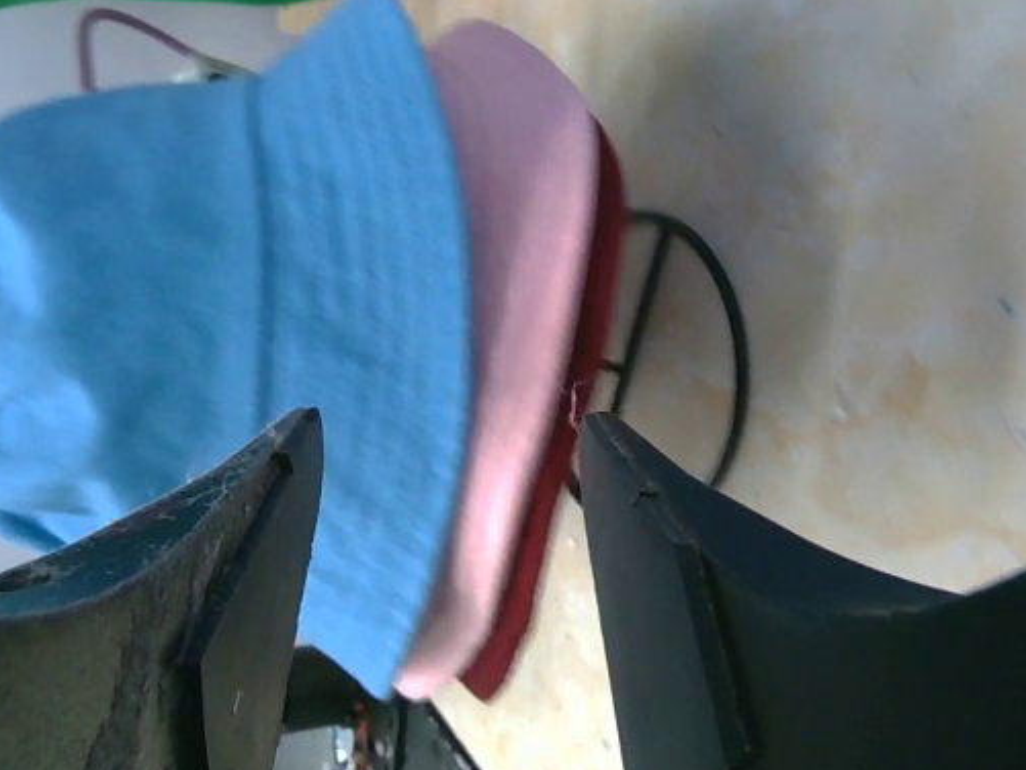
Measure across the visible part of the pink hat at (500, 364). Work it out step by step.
Physical size ≈ 16.3 cm
Endpoints: (486, 637), (517, 38)
Apparent size = √((517 - 486)² + (637 - 38)²) = 600 px
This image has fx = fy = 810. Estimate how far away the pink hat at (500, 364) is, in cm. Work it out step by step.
Depth = focal length × physical size / apparent size = 810 × 16.3 / 600 = 22.0 cm
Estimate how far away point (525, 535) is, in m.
0.20
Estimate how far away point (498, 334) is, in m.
0.19
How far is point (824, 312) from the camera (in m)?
0.27
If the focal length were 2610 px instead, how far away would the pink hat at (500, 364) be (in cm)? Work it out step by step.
Depth = focal length × physical size / apparent size = 2610 × 16.3 / 600 = 70.9 cm
